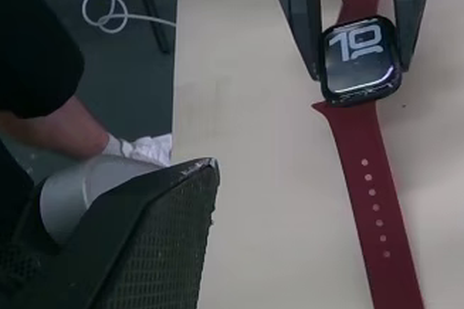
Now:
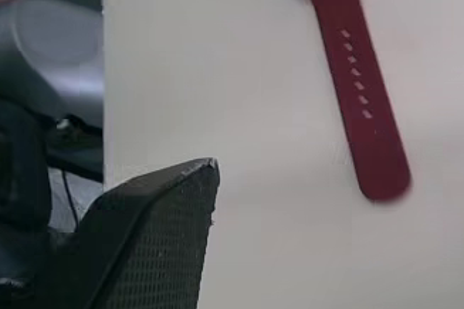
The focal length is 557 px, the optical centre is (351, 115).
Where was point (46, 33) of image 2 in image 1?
hidden
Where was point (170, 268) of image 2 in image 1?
on the gripper
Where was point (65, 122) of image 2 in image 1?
hidden
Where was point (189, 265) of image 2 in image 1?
on the gripper
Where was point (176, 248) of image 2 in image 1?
on the gripper
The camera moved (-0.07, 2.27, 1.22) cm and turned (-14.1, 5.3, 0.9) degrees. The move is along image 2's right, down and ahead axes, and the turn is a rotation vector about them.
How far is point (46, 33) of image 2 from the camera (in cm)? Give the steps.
Match in image 1: hidden, so can't triangulate
Depth by eye ≈ 40.1 cm
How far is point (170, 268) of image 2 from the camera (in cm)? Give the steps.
Match in image 1: it moves with the camera, so can't triangulate
Depth by eye ≈ 7.7 cm
